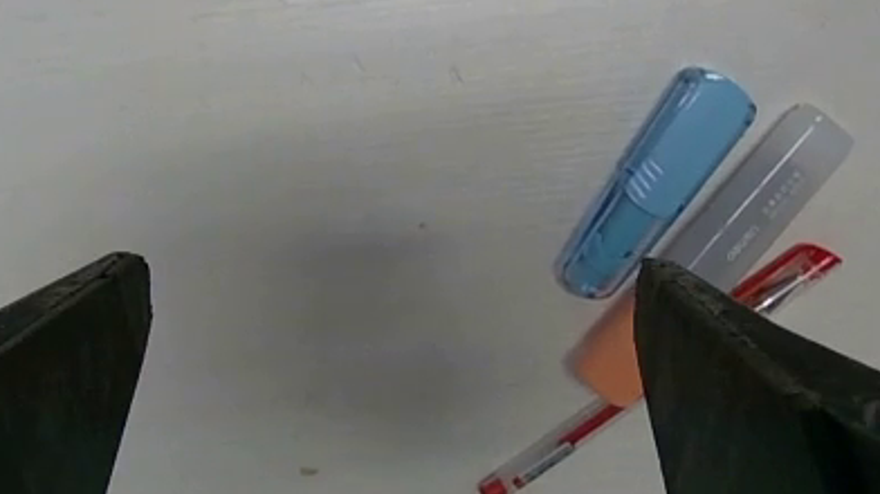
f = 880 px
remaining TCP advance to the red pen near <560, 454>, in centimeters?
about 4.4 cm

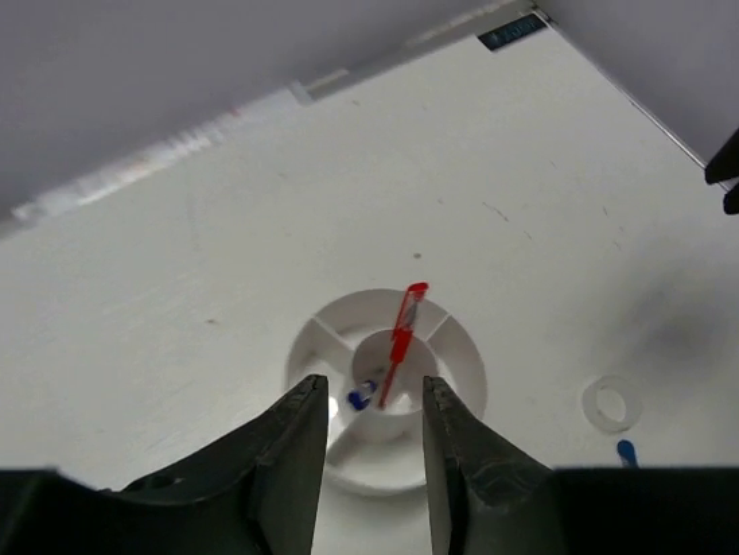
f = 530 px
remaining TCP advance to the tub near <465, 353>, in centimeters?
about 16.3 cm

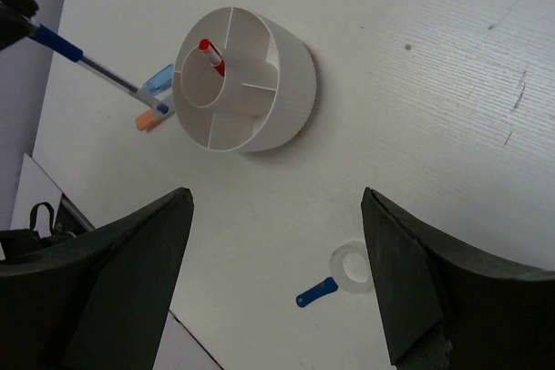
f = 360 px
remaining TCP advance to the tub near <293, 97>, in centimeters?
about 18.5 cm

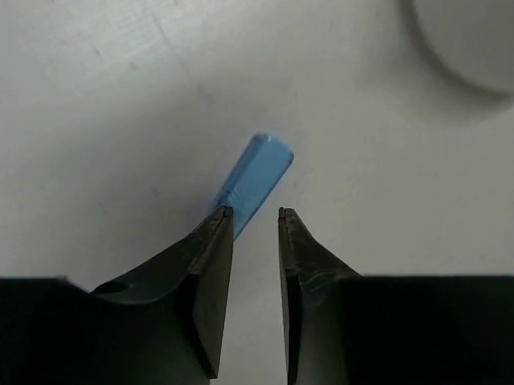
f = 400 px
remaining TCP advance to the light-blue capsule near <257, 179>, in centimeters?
about 6.5 cm

